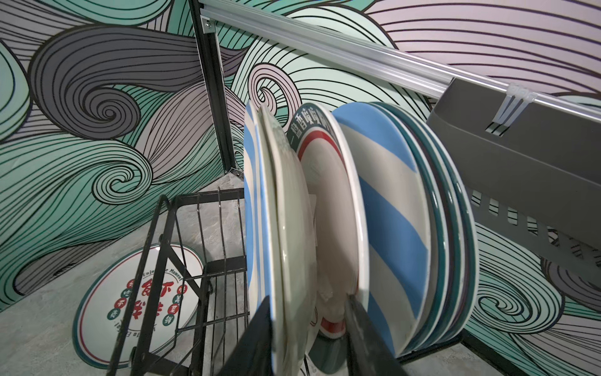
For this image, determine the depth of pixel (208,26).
~0.438 m
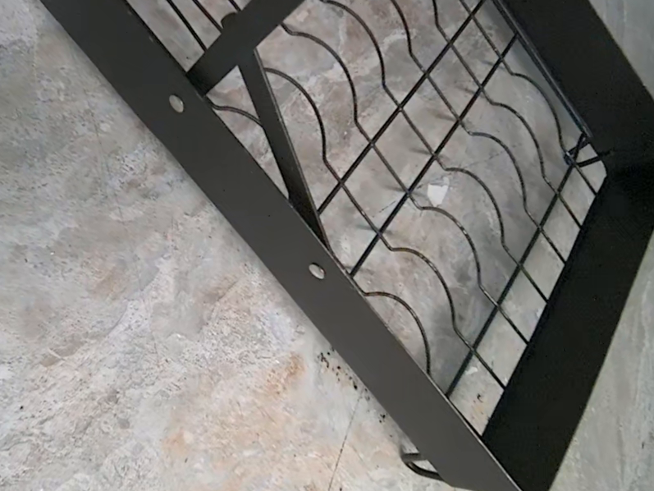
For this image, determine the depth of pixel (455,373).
~0.379 m
